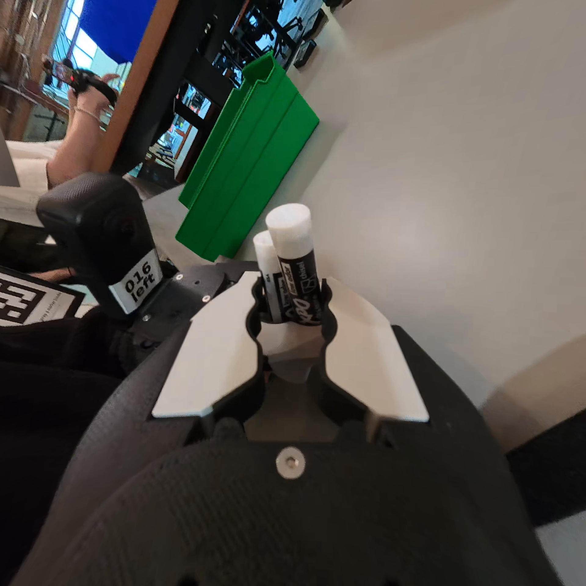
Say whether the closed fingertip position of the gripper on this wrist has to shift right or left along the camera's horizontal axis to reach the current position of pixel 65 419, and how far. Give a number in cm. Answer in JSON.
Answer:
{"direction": "left", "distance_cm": 23.3}

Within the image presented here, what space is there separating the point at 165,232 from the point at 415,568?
821 millimetres

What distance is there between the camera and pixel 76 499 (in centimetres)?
4.8

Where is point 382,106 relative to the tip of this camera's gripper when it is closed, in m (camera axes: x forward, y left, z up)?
(0.121, -0.098, 0.195)

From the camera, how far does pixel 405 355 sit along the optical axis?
82 mm

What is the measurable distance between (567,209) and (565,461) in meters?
0.115

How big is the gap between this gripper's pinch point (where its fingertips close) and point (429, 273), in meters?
0.095

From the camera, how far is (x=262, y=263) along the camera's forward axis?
0.419 ft

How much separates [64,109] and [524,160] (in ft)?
21.945

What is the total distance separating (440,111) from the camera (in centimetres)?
20.4

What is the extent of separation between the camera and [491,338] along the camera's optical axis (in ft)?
0.420

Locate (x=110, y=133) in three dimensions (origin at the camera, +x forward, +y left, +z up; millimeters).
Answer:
(552, 411, 359)

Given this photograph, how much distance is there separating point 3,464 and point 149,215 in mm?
635

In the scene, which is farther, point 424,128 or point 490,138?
point 424,128

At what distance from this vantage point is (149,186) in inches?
35.26

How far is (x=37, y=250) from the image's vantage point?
3.726 feet

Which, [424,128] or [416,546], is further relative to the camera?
[424,128]

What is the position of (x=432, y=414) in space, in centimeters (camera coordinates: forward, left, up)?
(6.5, -3.7, -3.2)

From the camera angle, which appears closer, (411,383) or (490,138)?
(411,383)

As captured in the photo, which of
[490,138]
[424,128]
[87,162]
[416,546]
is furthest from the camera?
[87,162]

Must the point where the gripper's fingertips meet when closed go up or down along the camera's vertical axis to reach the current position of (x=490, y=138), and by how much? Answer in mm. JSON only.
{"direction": "up", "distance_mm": 97}

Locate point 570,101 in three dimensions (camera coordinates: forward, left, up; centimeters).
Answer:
(13.7, -15.5, 10.7)

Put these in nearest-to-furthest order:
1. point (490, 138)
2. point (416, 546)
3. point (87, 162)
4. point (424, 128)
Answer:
point (416, 546) < point (490, 138) < point (424, 128) < point (87, 162)

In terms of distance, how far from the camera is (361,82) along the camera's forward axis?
0.317 meters

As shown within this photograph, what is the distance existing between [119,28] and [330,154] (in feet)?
1.921

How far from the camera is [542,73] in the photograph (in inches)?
6.06

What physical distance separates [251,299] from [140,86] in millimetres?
697
